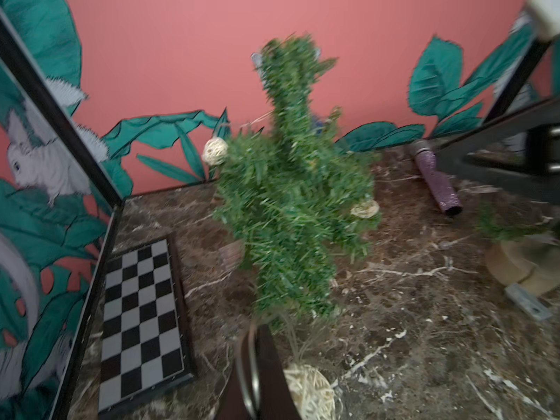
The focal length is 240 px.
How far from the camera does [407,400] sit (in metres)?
0.370

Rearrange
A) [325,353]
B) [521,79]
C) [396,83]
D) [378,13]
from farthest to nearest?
[521,79] > [396,83] > [378,13] > [325,353]

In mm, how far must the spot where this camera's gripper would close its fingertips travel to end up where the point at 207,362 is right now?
369

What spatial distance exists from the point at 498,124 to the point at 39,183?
0.671 meters

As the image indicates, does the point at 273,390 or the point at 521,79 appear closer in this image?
the point at 273,390

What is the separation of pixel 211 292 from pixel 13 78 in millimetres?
545

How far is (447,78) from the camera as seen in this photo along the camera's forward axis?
70.4 cm

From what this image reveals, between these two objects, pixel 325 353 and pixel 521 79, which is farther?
pixel 521 79

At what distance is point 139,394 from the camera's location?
0.337 m

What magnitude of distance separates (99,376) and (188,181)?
0.474 metres

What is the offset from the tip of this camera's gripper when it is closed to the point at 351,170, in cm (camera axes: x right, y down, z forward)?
(8.0, -8.5, 14.7)

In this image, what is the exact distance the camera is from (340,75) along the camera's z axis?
61.5cm

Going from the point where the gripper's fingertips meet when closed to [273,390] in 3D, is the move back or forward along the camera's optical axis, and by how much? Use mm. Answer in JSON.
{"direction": "back", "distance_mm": 31}

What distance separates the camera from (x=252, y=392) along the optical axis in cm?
6.4

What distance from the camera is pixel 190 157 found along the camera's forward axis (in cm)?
64.6

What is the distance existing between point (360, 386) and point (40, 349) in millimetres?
534

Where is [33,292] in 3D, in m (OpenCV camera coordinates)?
(-0.431, 0.135, 0.370)

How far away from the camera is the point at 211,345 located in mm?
407

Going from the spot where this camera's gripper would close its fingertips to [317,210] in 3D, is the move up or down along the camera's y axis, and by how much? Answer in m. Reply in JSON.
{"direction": "up", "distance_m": 0.048}

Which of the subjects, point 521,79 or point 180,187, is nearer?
point 180,187

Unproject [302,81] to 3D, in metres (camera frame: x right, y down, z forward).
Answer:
(0.019, -0.111, 0.215)

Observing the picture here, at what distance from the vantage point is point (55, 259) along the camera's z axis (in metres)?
0.428

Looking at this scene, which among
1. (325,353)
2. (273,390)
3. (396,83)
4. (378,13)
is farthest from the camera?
(396,83)

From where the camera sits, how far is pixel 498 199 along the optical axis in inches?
24.33

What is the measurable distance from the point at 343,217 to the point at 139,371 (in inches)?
14.98

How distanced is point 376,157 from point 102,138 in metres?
0.747

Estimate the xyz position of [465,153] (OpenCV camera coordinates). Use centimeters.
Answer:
(14.0, -4.1, 19.4)
